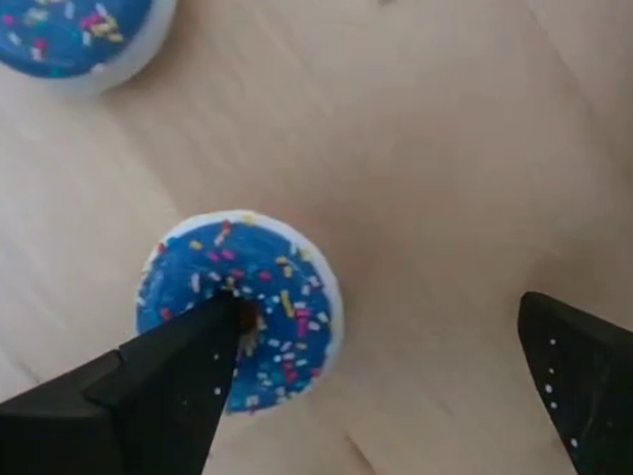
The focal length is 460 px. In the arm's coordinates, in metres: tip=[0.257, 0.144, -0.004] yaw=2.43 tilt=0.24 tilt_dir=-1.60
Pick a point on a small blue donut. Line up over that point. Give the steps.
Small blue donut: pixel (288, 320)
Going straight down, the gripper lands at: (387, 313)
Gap right in the picture ≈ -0.020 m
Gap up in the picture ≈ 0.004 m
Picture right, in the arm's axes = (cos(yaw), sin(yaw)) = (cos(2.43), sin(2.43)) = (-0.757, 0.653)
Picture up, in the arm's axes = (-sin(yaw), cos(yaw)) = (-0.653, -0.757)
Move = gap right × picture right + gap up × picture up = -0.020 × (-0.757, 0.653) + 0.004 × (-0.653, -0.757) = (0.013, -0.016) m
New position = tip + move = (0.257, 0.144) + (0.013, -0.016) = (0.270, 0.128) m
Length of the move = √(0.013² + (-0.016)²) = 0.021 m
Already lined up (within 0.02 m)? 0.021 ≥ 0.02, so no
